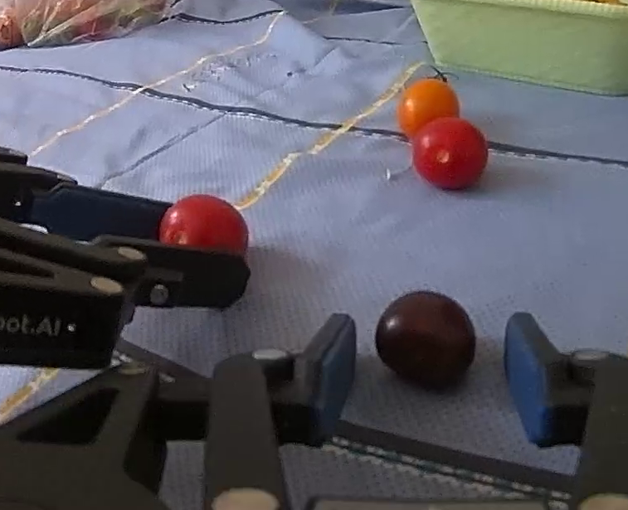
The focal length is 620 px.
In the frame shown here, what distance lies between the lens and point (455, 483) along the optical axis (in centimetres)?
13.2

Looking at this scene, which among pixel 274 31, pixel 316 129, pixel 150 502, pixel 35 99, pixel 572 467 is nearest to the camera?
pixel 150 502

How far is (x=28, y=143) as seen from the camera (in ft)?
1.068

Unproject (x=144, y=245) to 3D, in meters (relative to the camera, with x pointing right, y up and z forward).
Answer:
(-0.045, 0.002, 0.162)

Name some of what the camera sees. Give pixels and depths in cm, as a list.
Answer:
- dark plum (426, 339): 14.6 cm

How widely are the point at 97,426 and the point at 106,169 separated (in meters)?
0.220

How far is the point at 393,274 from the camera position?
0.195 metres

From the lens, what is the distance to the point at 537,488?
126 mm

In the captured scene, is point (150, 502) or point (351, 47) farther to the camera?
point (351, 47)

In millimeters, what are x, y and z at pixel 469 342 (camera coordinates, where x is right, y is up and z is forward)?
(38, -22, 148)

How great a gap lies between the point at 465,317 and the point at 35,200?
13.7 centimetres

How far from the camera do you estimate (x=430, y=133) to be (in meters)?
0.226

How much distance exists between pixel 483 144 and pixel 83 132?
22.3 centimetres

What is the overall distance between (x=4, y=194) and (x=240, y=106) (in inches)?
6.73

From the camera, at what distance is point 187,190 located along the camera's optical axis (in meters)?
0.257

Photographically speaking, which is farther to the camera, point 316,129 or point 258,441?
point 316,129

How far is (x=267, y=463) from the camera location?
7.1cm

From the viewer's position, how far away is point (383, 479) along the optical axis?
136mm
